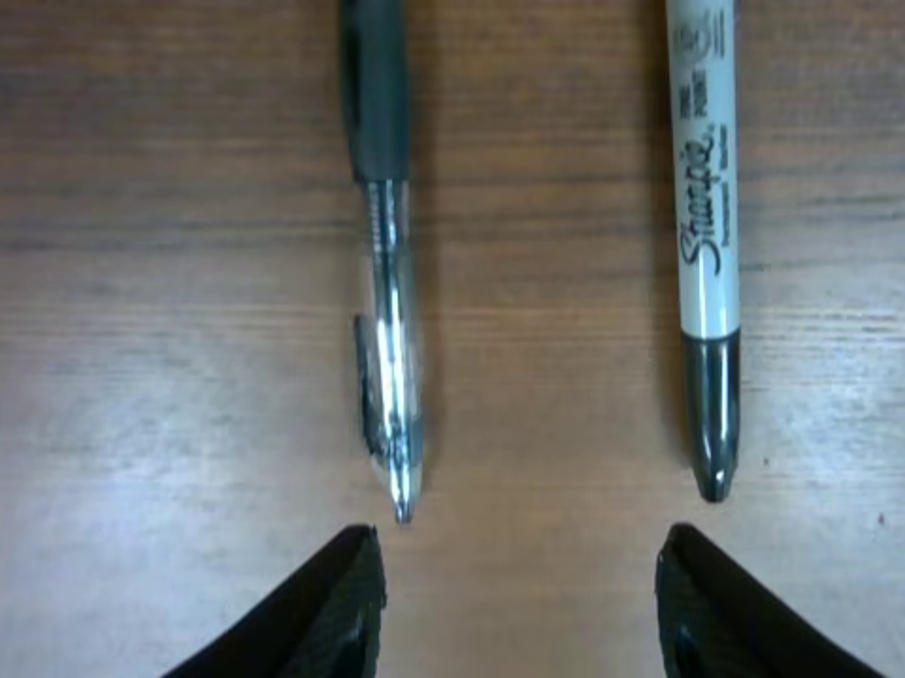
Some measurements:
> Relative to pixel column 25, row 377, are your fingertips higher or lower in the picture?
Lower
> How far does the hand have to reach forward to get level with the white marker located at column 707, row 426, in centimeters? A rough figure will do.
5 cm
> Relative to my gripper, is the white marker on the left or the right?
Right
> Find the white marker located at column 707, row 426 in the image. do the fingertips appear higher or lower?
Lower
